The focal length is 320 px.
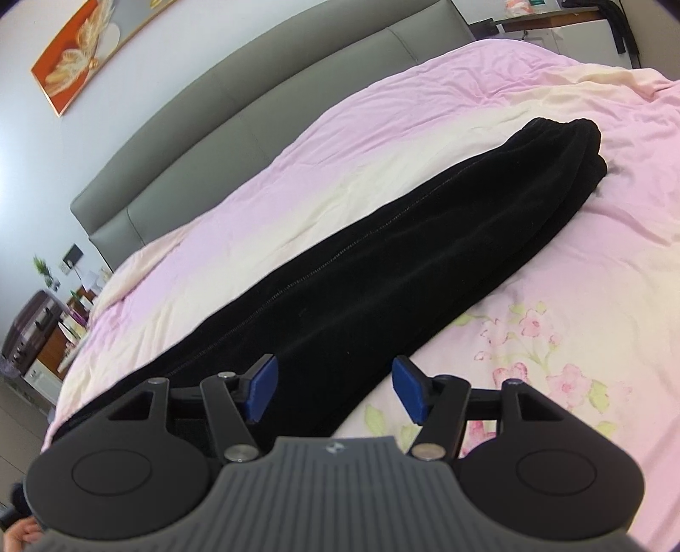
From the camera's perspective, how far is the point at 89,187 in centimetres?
115.6

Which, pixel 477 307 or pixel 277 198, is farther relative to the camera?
pixel 277 198

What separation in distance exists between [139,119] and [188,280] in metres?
1.058

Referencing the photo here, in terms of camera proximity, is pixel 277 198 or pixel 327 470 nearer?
pixel 327 470

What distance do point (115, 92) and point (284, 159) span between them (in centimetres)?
107.3

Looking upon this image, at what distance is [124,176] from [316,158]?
1.005 meters

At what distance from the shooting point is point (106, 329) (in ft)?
2.504

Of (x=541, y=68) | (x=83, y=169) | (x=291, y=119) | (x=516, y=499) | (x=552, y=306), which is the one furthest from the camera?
(x=83, y=169)

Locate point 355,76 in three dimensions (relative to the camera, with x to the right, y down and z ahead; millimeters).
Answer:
(61, -730, 940)

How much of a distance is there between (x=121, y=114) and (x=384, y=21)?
120.5cm

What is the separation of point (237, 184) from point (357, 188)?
2.375 feet

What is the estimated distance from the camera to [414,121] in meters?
0.621

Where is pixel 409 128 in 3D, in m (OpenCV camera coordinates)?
(0.151, -0.338, 0.615)

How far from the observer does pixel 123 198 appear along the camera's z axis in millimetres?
1168

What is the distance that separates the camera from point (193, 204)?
1.117 meters

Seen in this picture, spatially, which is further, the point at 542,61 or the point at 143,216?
the point at 143,216

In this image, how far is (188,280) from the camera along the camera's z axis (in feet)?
2.077

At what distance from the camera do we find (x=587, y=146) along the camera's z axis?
10.31 inches

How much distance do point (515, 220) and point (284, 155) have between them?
689mm

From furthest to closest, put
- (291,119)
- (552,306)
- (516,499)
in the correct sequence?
(291,119), (552,306), (516,499)

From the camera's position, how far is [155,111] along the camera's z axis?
3.588ft

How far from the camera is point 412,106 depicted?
65.2cm

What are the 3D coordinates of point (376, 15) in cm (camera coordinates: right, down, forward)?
(14.0, -100.4, 85.9)
